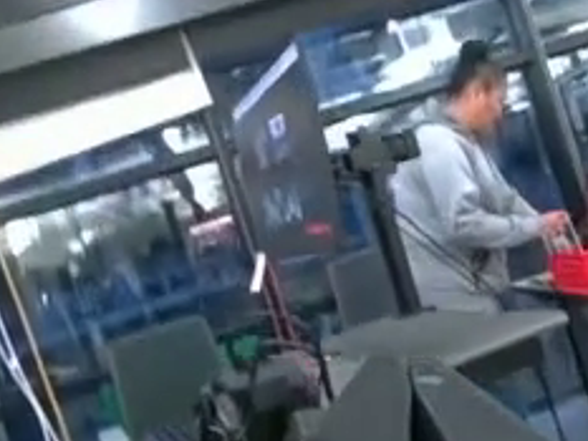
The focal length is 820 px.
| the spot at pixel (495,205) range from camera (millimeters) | 2391 |
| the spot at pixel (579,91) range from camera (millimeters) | 3461 |
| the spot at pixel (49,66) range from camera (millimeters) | 3299 |
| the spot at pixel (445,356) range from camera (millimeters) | 1186 |
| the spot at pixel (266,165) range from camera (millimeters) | 1455 |
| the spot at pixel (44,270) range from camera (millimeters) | 3325 |
